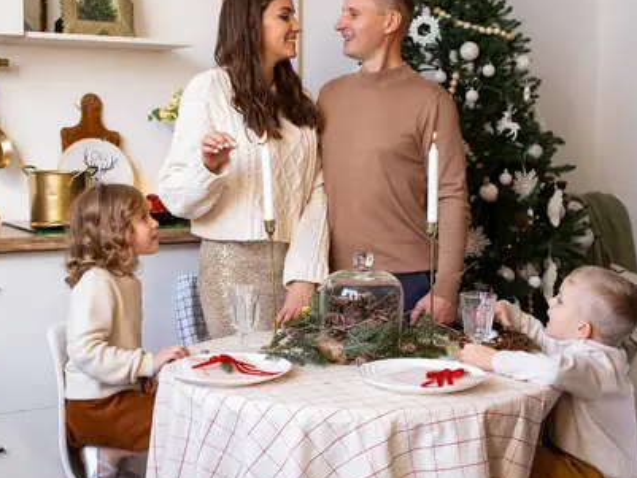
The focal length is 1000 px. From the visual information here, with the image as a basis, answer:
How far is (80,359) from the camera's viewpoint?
216 cm

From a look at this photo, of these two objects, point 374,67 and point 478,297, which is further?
point 374,67

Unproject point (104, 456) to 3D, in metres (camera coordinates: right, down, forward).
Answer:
(-0.47, 0.48, 2.19)

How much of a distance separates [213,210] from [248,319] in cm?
62

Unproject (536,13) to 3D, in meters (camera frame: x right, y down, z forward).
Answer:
(0.93, -0.96, 4.31)

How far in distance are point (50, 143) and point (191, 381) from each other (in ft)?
5.69

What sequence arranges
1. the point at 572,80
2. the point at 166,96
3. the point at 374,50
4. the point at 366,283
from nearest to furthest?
1. the point at 366,283
2. the point at 374,50
3. the point at 166,96
4. the point at 572,80

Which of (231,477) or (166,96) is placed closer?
(231,477)

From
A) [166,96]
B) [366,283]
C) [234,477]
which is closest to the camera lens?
[234,477]

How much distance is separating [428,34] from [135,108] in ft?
3.44

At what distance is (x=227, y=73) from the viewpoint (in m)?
2.57

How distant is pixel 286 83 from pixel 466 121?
3.41 feet

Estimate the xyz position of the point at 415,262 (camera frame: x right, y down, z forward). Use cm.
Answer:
(25, 6, 264)

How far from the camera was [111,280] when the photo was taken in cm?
221

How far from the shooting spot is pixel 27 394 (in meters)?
2.73

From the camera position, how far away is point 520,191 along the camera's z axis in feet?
11.7

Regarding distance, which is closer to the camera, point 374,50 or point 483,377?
point 483,377

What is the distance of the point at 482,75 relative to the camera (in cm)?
353

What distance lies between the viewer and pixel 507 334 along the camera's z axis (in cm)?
212

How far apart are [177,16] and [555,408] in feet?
6.92

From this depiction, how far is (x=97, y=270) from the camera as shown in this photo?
2.21m

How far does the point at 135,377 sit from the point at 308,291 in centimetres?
55

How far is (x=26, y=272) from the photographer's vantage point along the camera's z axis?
2.72 meters
